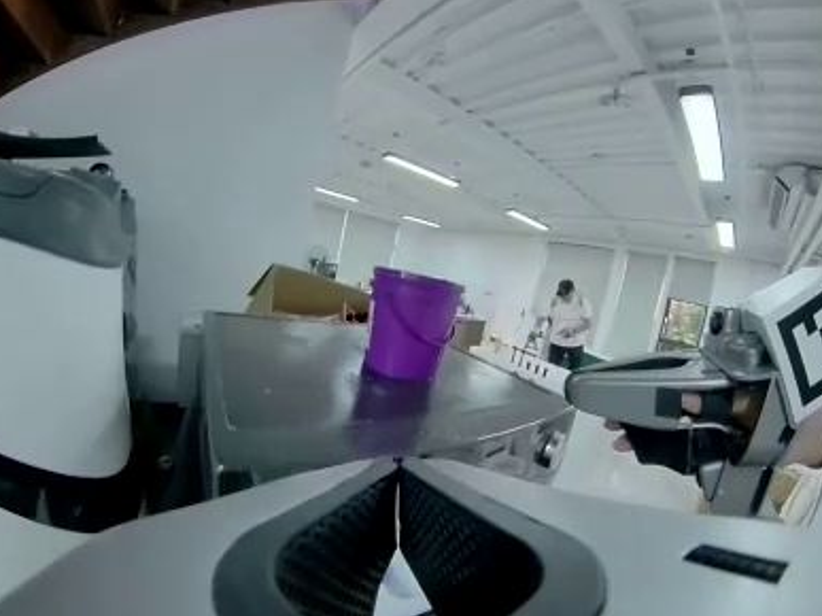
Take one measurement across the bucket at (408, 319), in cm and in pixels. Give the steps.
Physical size: about 13.3 cm
Edges: (370, 321), (449, 337)
Size in the image = sqrt((449 - 370)^2 + (337 - 321)^2) = 81 px
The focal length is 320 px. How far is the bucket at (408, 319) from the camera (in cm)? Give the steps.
Distance from the camera = focal length * physical size / size in the image = 320 * 13.3 / 81 = 52.5 cm
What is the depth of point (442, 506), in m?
0.082
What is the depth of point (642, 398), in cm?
16.0
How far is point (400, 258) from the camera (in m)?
7.542
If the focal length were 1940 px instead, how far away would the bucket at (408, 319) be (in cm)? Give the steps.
Distance from the camera = focal length * physical size / size in the image = 1940 * 13.3 / 81 = 318.5 cm
